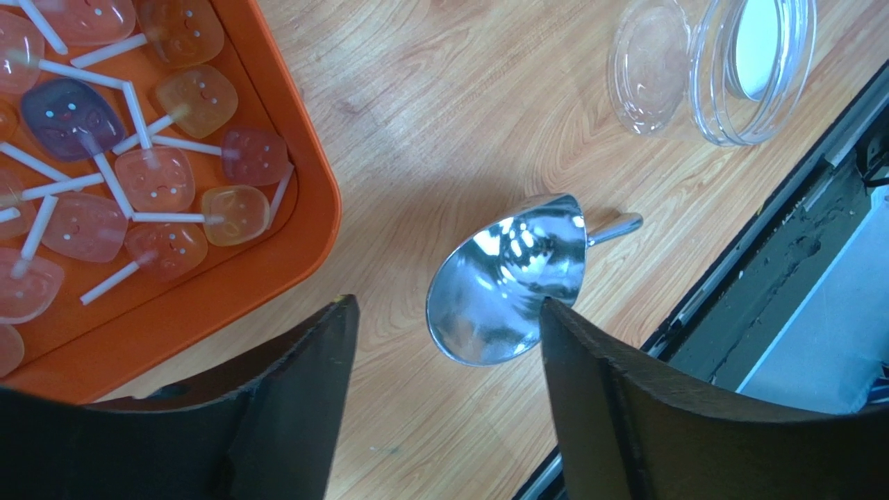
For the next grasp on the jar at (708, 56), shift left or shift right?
Right.
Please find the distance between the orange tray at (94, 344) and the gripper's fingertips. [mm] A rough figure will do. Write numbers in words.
One hundred eleven millimetres.
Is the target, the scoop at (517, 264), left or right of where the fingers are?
Right.
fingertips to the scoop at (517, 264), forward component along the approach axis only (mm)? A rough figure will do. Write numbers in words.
Twenty-two millimetres.
